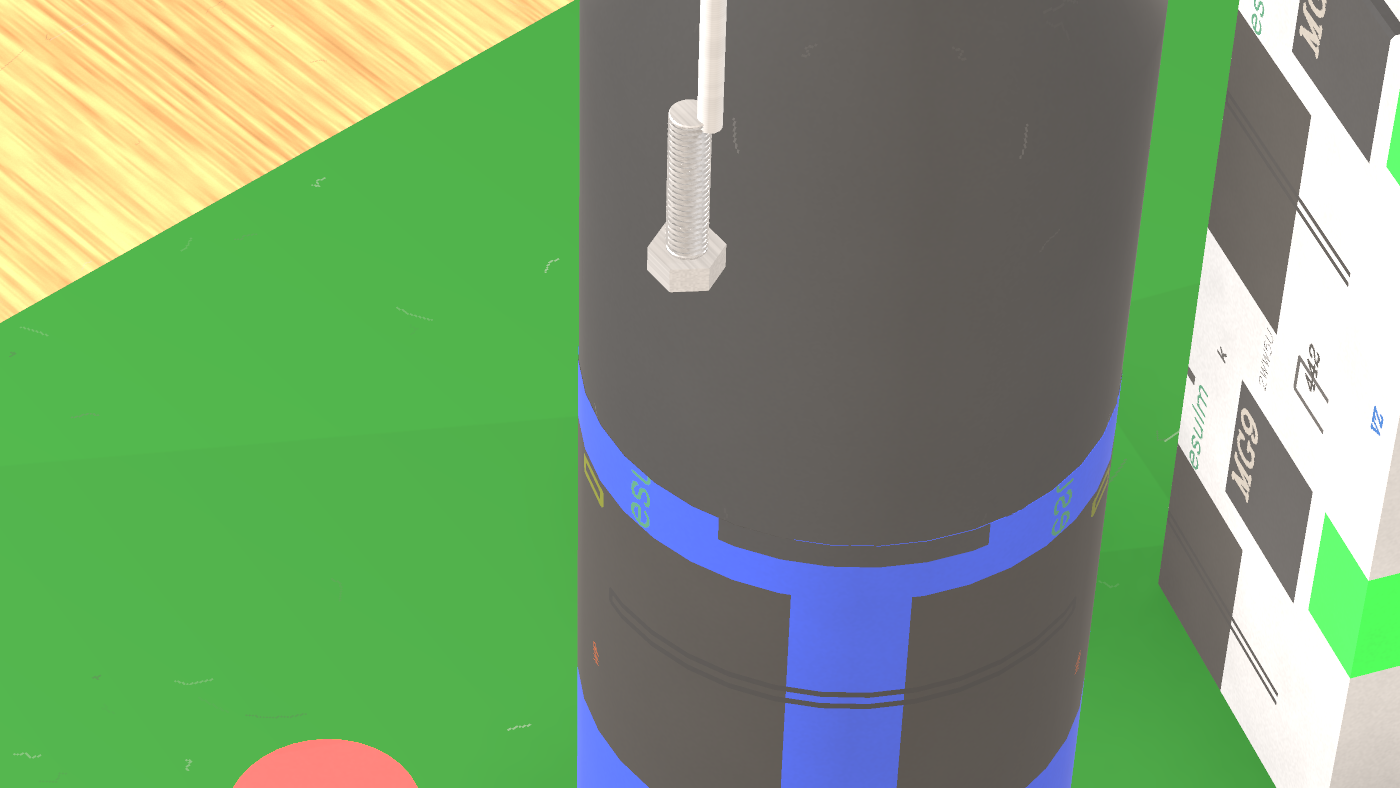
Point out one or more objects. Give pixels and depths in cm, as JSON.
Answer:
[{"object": "bolt", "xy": [686, 227], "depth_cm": 39.0}]

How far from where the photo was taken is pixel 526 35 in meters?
0.998

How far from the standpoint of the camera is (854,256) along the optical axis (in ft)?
2.060

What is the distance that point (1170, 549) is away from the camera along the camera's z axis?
86.6cm

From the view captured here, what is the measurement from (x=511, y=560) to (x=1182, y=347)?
15.6cm

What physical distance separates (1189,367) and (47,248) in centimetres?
147.0

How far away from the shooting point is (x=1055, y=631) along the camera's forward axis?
70.9 cm

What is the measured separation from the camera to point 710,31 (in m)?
0.374

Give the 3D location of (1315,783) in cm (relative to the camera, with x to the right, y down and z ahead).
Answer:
(11.6, 7.4, 81.9)

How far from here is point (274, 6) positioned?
2382mm

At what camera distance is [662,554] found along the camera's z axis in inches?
27.11

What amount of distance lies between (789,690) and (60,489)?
0.246 m

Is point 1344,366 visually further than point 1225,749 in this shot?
No

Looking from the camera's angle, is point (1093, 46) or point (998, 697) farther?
point (998, 697)

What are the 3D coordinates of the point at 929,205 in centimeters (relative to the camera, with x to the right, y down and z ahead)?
(3.3, -2.7, 62.2)

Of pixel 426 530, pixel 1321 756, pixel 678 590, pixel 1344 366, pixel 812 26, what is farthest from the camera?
pixel 426 530

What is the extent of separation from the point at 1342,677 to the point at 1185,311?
0.158m

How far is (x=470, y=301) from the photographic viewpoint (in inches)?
36.77
